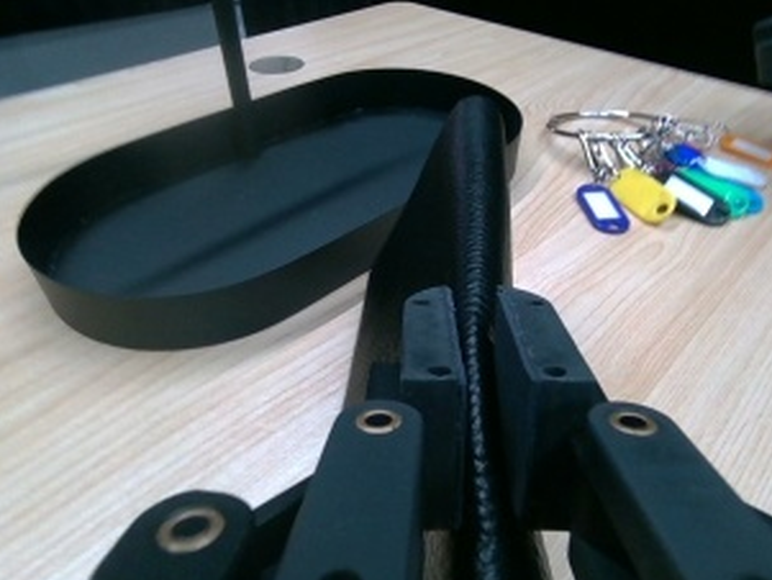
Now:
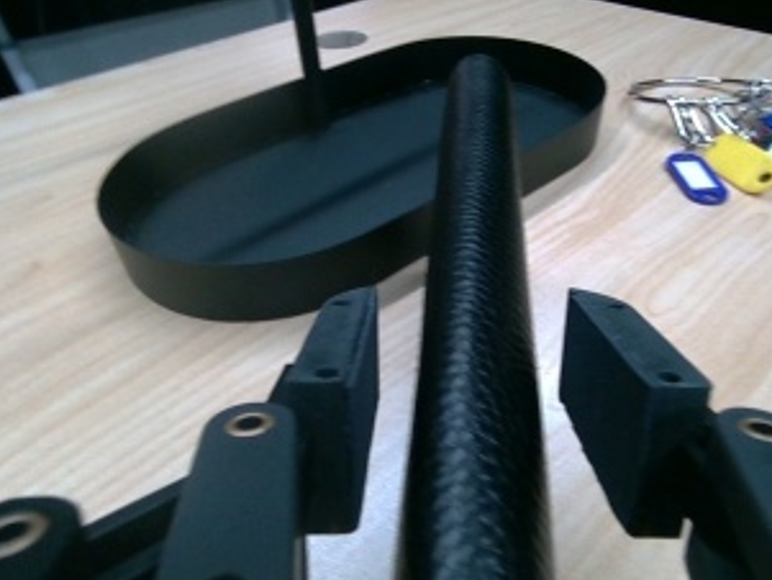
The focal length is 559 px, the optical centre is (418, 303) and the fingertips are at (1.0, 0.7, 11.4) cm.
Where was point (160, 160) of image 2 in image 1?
[88, 186]
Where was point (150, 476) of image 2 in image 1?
[64, 506]
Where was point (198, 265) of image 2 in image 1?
[120, 295]
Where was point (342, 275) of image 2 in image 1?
[264, 304]
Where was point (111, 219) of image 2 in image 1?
[30, 249]
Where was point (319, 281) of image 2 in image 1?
[241, 310]
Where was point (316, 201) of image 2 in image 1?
[245, 229]
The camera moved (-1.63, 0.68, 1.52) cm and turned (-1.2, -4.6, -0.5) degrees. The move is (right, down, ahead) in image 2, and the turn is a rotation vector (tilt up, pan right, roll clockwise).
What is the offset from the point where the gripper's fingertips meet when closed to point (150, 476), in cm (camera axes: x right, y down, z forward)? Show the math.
Match in image 1: (64, 506)
Lens distortion: small
With the camera's turn undone = (64, 506) rotated by (1.2, 4.6, 0.5) degrees = (125, 481)
Shift in x = 125 - 150 = -25 px
Pixels from centre = 125 - 418 = -293 px
Depth = (focal length * move right - pixels from centre * move ahead) / shift = (559 * (-1.63) - (-293) * 1.52) / (-25) = (-911.17 - (-445.36)) / (-25) = -465.81 / (-25) = 18.6 cm
Right of the camera = (x - centre x) * depth / focal length = (150 - 418) * 18.6 / 559 = -8.9 cm
Down from the camera = (y - centre y) * depth / focal length = (476 - 303) * 18.6 / 559 = 5.8 cm
From the fingertips = (right, down, depth) - fingertips = (-8.9, 5.8, 18.6) - (1.0, 0.7, 11.4) = (-9.9, 5.1, 7.2) cm
Between the fingers? no
